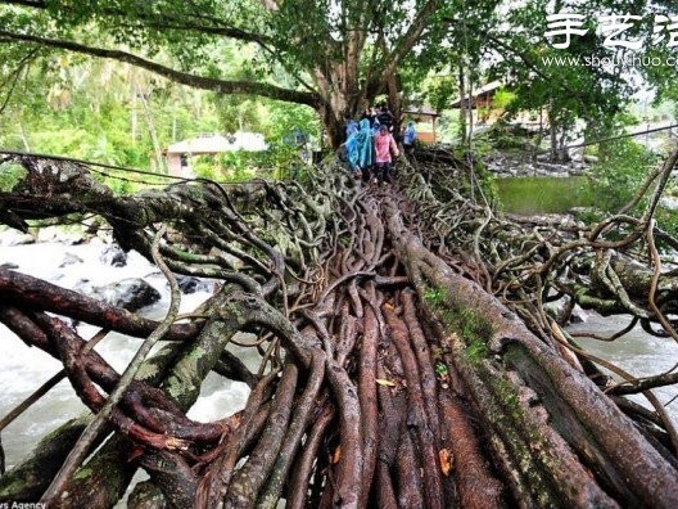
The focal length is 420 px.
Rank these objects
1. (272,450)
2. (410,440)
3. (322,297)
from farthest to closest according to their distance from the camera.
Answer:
(322,297), (410,440), (272,450)

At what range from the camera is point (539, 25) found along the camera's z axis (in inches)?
246

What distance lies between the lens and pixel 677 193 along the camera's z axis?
10.3 m

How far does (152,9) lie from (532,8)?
5.11m

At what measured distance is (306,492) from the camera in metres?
1.03

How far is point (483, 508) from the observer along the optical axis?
3.22 ft

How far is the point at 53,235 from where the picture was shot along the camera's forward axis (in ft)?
36.9

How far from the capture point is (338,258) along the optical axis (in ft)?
9.82

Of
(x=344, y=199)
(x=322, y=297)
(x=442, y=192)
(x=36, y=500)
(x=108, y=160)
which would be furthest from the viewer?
(x=108, y=160)

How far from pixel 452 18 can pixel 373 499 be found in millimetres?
6252

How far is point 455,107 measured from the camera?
15.7 metres

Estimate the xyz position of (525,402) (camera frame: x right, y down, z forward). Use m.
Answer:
(0.48, 0.38, 1.10)

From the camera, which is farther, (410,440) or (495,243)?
(495,243)

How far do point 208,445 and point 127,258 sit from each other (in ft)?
31.0

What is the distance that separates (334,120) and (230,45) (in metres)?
11.9

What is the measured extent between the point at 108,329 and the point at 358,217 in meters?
3.19

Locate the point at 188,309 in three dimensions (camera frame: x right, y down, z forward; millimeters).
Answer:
(-2206, 798, 6069)

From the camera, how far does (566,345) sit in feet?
4.58

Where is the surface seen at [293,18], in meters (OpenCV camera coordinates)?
(-0.53, -2.75, 4.89)

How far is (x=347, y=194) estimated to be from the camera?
5.05 m

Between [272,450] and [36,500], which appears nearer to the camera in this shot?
[36,500]

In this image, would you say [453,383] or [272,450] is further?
[453,383]

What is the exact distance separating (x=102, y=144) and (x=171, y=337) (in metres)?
14.4
